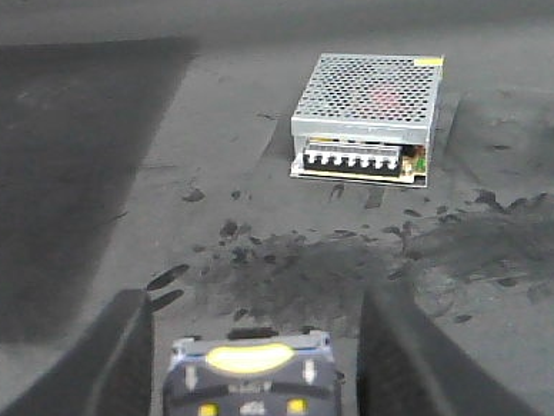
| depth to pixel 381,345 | 10.5 centimetres |
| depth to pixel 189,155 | 55.5 centimetres |
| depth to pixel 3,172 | 56.2 centimetres |
